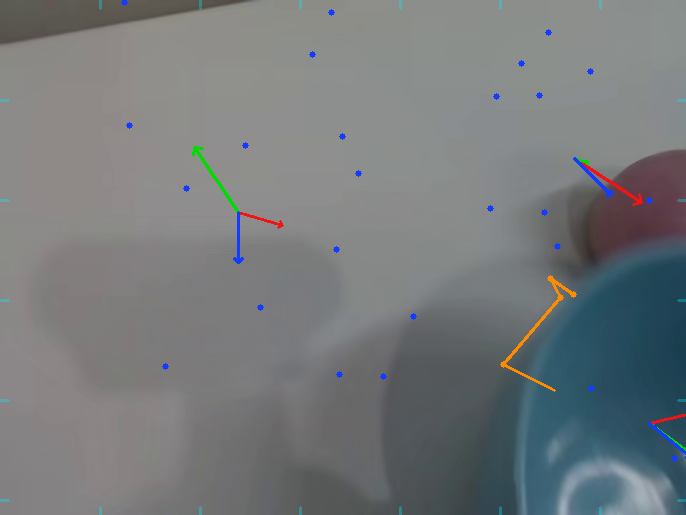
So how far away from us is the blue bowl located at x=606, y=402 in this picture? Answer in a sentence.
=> That's 22.8 centimetres.
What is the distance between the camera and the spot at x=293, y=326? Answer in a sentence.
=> Its depth is about 23.9 centimetres.
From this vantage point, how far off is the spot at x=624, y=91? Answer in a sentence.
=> It's 33.2 centimetres away.
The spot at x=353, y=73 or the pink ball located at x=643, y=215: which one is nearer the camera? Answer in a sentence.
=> The pink ball located at x=643, y=215 is the nearer one.
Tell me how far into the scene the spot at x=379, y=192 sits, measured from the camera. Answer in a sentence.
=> Its depth is about 27.4 centimetres.
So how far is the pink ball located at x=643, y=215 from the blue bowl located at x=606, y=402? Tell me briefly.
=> Just about 7.5 centimetres.
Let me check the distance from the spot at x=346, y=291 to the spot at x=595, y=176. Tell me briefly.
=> Approximately 13.6 centimetres.
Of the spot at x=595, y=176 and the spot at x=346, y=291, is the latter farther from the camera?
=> no
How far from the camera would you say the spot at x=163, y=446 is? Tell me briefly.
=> Depth: 21.2 centimetres.
